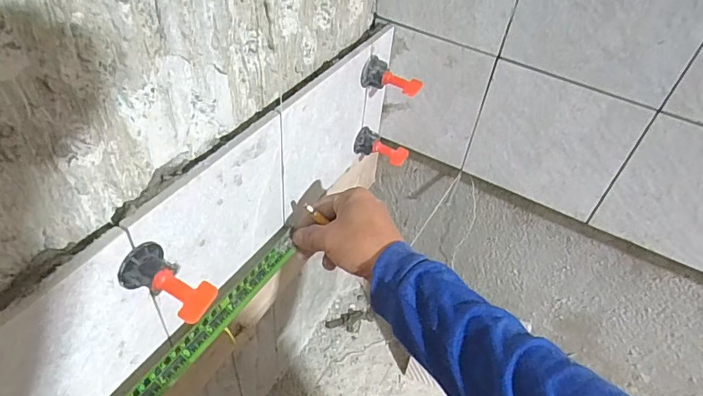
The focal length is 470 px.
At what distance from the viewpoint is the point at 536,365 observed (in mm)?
296

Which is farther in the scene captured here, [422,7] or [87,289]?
[422,7]

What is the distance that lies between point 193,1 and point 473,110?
1.074ft

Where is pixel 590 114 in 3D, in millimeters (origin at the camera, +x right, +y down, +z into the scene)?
(229, -80, 450)

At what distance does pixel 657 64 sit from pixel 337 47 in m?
0.28

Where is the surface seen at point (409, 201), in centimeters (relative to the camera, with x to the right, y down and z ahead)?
(8.5, 0.6, 68.3)

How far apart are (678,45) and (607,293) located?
13.03 inches

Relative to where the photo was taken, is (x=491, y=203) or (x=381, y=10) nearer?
(x=381, y=10)

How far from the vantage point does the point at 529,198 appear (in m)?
0.54

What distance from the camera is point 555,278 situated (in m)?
0.62

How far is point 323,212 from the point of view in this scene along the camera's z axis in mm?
442

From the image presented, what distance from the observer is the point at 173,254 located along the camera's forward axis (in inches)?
12.89

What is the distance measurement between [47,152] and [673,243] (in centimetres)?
54.7

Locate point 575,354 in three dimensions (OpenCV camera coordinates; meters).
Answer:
(0.324, 0.226, 0.680)

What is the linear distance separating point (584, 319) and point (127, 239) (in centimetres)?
59.4

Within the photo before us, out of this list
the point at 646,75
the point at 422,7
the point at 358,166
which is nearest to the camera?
the point at 646,75

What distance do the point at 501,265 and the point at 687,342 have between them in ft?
0.76

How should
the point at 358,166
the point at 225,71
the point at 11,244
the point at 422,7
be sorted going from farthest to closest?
1. the point at 358,166
2. the point at 422,7
3. the point at 225,71
4. the point at 11,244

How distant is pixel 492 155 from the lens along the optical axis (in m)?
0.54

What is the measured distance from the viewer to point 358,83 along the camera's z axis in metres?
0.48

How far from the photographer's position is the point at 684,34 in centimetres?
37.3

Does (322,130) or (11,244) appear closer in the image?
(11,244)

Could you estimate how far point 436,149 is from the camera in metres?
0.57
